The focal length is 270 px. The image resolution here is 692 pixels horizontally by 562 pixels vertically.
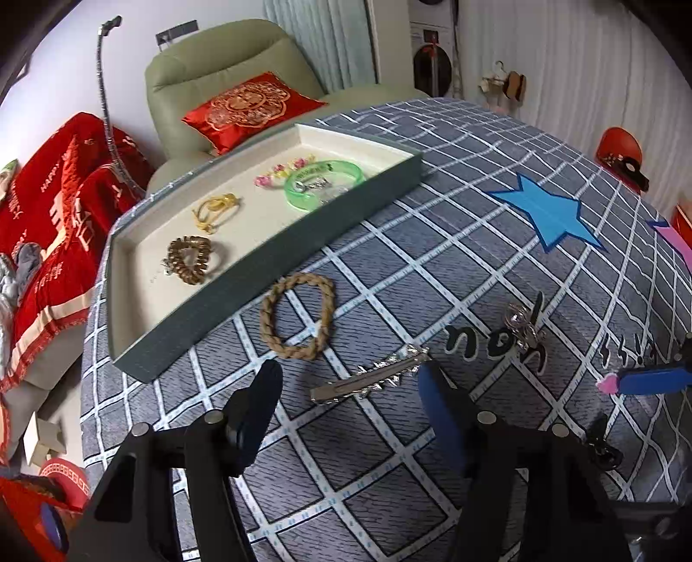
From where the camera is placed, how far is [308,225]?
0.17 metres

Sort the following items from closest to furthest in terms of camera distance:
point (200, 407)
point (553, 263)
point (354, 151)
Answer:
point (200, 407) → point (553, 263) → point (354, 151)

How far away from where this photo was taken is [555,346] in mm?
124

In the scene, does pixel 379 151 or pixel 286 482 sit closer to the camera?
pixel 286 482

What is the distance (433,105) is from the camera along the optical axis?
1.396ft

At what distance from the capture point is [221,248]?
0.21 metres

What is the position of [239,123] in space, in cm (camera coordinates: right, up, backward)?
(-35.0, 55.0, -67.3)

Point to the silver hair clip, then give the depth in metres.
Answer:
[371,378], 0.129 metres

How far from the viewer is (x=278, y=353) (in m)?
0.14

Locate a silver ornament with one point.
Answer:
[521,327]

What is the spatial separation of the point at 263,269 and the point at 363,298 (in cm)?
6.7

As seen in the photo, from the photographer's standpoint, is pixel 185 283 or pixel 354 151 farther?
pixel 354 151

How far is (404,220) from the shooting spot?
20.2 cm

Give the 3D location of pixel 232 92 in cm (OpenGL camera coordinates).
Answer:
(-43.6, 76.2, -71.5)

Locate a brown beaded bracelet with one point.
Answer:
(190,260)

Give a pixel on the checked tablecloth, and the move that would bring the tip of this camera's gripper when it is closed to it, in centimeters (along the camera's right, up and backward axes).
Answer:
(389,454), offset (1.9, -3.9, 2.3)

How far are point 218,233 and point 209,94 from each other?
3.453 feet

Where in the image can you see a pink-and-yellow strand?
(281, 171)

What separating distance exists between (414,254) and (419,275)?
19 mm

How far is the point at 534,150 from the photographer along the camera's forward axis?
275 millimetres

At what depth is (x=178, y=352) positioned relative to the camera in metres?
0.15

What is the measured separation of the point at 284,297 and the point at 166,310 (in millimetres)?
103

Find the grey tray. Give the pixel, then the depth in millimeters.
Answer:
[268,255], 162 millimeters
